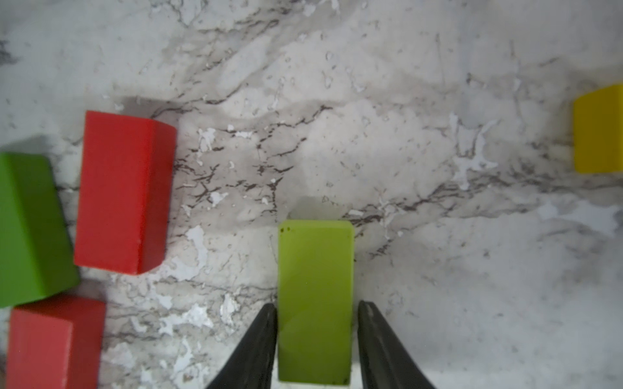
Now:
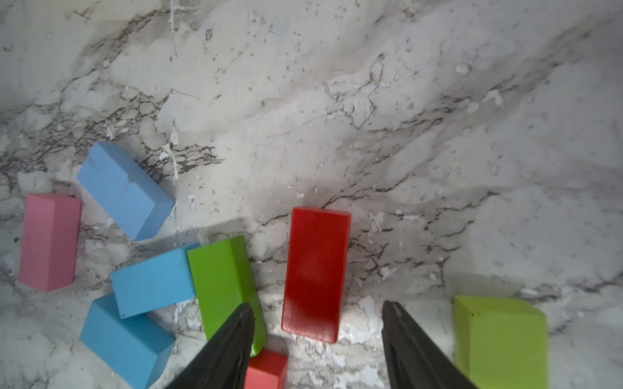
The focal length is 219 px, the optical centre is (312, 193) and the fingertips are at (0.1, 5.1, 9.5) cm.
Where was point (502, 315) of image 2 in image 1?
[311, 230]
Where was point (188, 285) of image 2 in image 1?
out of view
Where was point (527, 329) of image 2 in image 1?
[334, 244]
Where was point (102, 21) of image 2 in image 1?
out of view
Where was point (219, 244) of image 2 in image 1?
out of view
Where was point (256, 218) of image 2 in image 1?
[64, 135]
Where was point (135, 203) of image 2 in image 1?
out of view
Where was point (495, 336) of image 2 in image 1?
[304, 254]
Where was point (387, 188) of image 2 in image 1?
[218, 100]
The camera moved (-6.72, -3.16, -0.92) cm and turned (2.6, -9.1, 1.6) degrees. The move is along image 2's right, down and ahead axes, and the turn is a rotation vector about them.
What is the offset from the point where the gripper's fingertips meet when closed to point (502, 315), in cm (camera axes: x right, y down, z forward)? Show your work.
Same point in image 1: (311, 230)
Lens distortion: small
With the camera's turn undone = (311, 230) rotated by (-2.6, 9.1, -1.6) degrees = (347, 240)
Disparity in x = 347 - 502 = -155 px
Pixels from centre = 347 - 312 = 35 px
Depth = (focal length · move right - pixels from centre · move ahead) / disparity = (219 · (-6.72) - 35 · (-0.92)) / (-155) = (-1471.68 - (-32.2)) / (-155) = -1439.48 / (-155) = 9.3 cm
Right of the camera ≈ 8.1 cm
Down from the camera ≈ 4.9 cm
From the fingertips = (right, down, depth) - fingertips = (8.1, 4.9, 9.3) - (0.1, 5.1, 9.5) = (8.0, -0.2, -0.2) cm
Between the fingers? no
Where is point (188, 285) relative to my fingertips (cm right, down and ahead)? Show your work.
Same point in image 1: out of view, so can't triangulate
Depth by eye ≈ 12.6 cm
Right of the camera ≈ -7.2 cm
Down from the camera ≈ 5.0 cm
From the fingertips = (right, down, depth) - fingertips = (-7.2, 5.0, 12.6) - (0.1, 5.1, 9.5) = (-7.3, -0.1, 3.1) cm
Between the fingers? no
